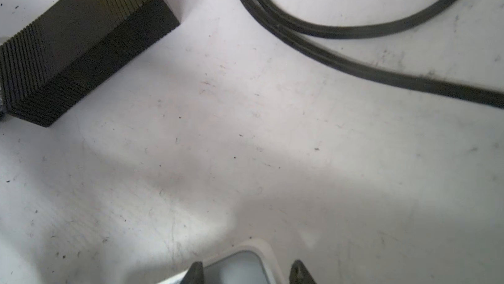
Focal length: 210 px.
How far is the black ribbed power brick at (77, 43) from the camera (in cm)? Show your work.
Physical span ≈ 6.7 cm
Edges: (50, 8), (105, 79)
Apparent span = sqrt((105 - 50)^2 + (79 - 8)^2) = 90 px
Depth = focal length * physical span / apparent span = 210 * 6.7 / 90 = 15.6 cm
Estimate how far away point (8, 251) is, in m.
0.158
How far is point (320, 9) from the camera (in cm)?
13.7
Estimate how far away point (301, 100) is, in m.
0.127
